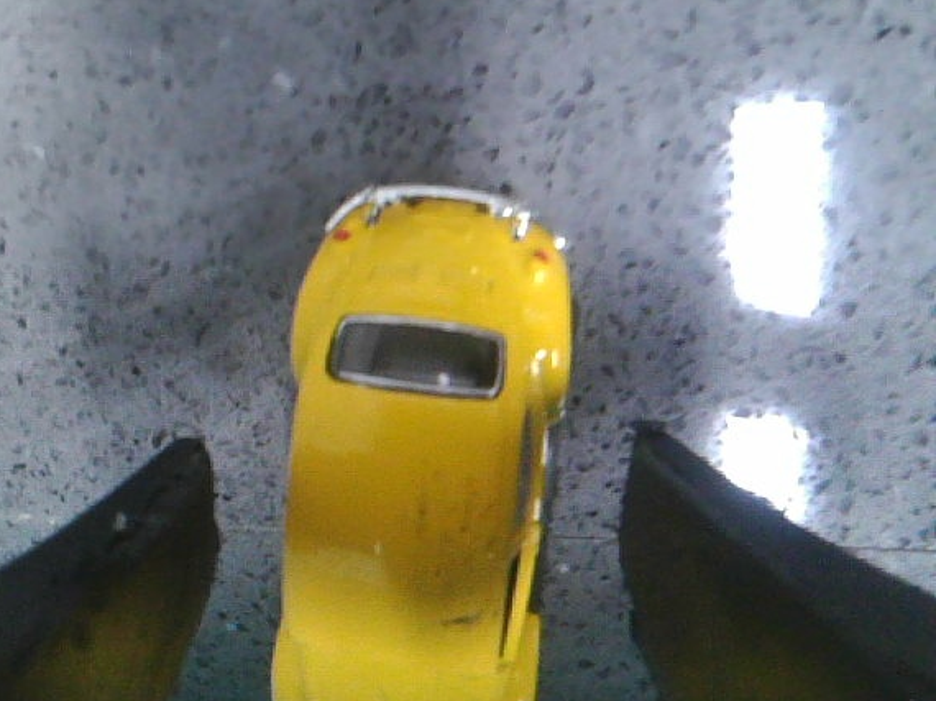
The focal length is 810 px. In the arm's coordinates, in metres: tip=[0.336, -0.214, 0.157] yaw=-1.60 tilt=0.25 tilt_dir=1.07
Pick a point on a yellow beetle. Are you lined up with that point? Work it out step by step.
Yellow beetle: at (431, 343)
Spot straight below the gripper: (408, 532)
Error right in the image ≈ 0.001 m
Error up in the image ≈ 0.027 m
Image right, in the arm's axes = (cos(yaw), sin(yaw)) = (cos(-1.60), sin(-1.60)) = (-0.029, -1.000)
Image up, in the arm's axes = (-sin(yaw), cos(yaw)) = (1.000, -0.029)
Move = error right × image right + error up × image up = 0.001 × (-0.029, -1.000) + 0.027 × (1.000, -0.029) = (0.027, -0.002) m
Goal = tip + move = (0.336, -0.214) + (0.027, -0.002) = (0.363, -0.216) m
Length of the move = √(0.027² + (-0.002)²) = 0.027 m
Lined up (within 0.02 m)? 0.027 ≥ 0.02, so no
